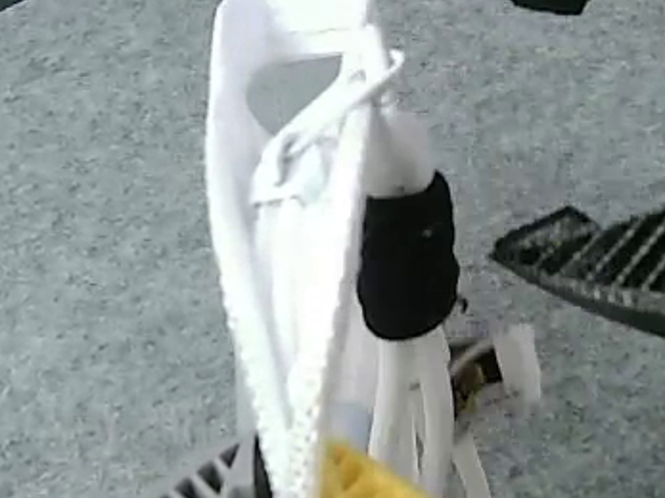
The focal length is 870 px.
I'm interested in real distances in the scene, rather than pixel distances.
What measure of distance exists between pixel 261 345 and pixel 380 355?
33mm

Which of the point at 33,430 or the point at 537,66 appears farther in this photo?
the point at 537,66

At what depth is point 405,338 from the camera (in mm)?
141

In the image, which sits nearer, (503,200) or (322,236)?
(322,236)

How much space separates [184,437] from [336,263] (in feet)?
0.72

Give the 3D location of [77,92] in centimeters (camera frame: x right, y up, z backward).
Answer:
(-11.8, 7.2, -40.8)

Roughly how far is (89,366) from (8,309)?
0.05 meters

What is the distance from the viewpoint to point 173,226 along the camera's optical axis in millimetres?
364

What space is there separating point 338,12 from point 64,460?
234mm

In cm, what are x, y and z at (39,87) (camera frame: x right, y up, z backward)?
(-13.8, 7.6, -41.3)

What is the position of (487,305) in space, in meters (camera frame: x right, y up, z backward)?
(0.058, -0.021, -0.328)

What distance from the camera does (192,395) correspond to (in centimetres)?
32.4

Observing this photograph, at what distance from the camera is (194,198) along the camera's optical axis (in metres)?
0.37

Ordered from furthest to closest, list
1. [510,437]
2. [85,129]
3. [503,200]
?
[85,129] → [503,200] → [510,437]

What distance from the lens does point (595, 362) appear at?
31.1 centimetres

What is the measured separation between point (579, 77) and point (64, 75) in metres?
0.23

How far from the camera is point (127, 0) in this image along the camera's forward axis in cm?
43.3

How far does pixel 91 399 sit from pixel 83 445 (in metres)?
0.02

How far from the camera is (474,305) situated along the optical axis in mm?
328

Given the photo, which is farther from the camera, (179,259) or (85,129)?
(85,129)

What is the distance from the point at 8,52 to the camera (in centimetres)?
42.7

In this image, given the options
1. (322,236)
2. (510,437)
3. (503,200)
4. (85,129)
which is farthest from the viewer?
(85,129)

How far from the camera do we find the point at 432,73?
1.266ft
